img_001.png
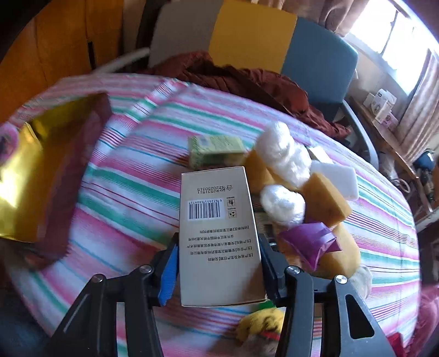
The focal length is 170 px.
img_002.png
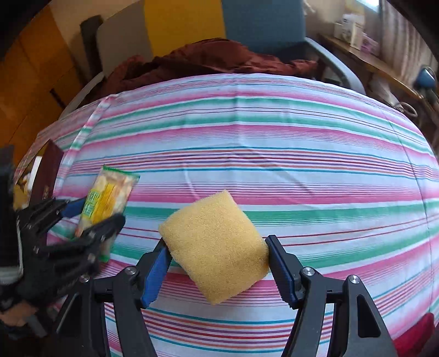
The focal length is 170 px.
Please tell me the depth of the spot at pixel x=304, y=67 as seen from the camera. approx. 325 mm
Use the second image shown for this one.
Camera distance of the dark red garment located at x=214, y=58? approx. 332 mm
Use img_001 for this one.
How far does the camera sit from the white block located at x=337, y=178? approx. 218 mm
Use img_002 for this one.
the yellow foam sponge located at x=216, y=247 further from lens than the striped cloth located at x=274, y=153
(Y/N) N
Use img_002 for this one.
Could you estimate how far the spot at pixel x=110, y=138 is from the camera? approx. 240 mm
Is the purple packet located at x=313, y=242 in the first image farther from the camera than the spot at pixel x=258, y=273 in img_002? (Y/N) Y
